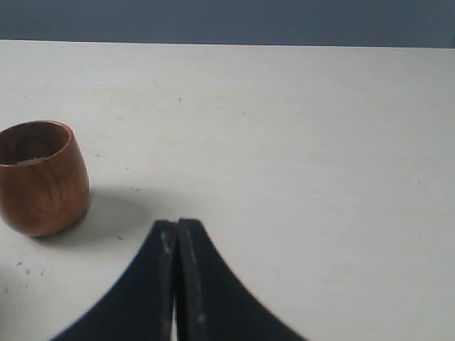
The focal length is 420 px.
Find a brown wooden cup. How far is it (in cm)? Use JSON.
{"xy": [37, 172], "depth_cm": 30.5}
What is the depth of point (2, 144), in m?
0.343
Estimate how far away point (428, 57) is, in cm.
60.9
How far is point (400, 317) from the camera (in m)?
0.284
